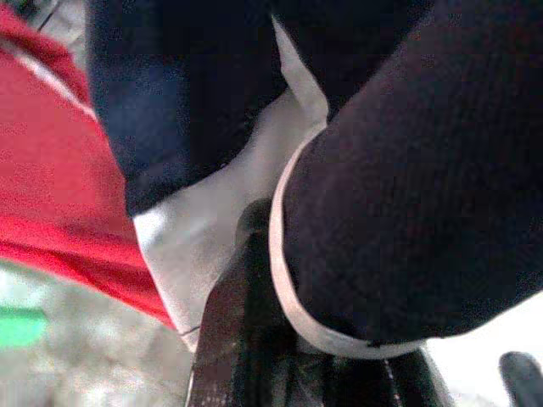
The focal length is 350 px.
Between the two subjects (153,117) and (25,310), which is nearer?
(153,117)

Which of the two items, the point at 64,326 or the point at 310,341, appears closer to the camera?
the point at 310,341

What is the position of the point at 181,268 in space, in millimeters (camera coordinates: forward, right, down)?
(99, -27, 19)

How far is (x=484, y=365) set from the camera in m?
0.59

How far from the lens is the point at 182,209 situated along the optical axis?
0.10 meters

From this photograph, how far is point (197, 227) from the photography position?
95 mm

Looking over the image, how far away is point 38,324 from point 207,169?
91.3 centimetres

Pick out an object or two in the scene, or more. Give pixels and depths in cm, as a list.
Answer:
- white-trimmed hem (284,280): 5.8 cm

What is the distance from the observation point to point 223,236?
97 millimetres

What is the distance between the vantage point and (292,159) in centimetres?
6.6

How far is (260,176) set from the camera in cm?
9.4

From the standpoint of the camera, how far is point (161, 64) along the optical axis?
8.5 centimetres

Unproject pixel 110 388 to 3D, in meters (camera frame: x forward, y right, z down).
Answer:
(0.754, -0.364, 0.413)

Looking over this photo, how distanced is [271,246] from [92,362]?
914 millimetres

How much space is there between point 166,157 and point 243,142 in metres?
0.02

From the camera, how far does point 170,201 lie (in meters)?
0.10

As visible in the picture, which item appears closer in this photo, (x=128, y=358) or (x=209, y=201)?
(x=209, y=201)

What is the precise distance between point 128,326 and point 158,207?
836 millimetres
